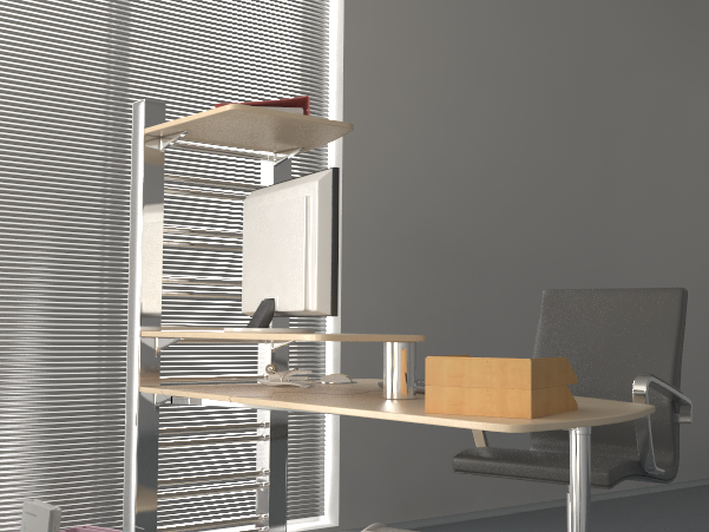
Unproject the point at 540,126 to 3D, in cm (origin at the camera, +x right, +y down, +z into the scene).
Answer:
(98, -73, 554)

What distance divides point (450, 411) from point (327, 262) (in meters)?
0.63

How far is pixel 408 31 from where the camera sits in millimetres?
4933

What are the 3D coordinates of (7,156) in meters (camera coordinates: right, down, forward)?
(-1.24, -0.39, 3.70)

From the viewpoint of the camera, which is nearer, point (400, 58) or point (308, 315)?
point (308, 315)

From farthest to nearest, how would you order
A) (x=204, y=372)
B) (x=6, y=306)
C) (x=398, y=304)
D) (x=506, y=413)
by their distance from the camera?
(x=398, y=304), (x=204, y=372), (x=6, y=306), (x=506, y=413)

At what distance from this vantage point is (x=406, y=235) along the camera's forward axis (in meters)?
4.87

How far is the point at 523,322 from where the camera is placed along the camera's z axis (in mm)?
5381

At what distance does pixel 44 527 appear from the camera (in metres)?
3.34

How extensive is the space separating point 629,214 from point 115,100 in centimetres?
322

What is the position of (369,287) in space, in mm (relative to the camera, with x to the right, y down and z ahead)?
(68, 95, 4710)

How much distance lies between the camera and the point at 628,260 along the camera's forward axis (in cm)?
599

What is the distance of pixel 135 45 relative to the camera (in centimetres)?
406

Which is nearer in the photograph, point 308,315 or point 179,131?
point 308,315

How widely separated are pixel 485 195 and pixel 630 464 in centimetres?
245

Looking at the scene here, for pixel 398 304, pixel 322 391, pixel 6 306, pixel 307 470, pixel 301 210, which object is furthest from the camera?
pixel 398 304

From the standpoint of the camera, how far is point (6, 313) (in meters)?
3.68

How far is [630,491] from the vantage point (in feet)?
19.3

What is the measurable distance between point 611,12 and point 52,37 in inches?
134

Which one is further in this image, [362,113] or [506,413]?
[362,113]

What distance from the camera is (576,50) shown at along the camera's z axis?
5758 mm

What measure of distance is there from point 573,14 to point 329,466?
2.85 m

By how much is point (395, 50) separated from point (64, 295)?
1.99 m
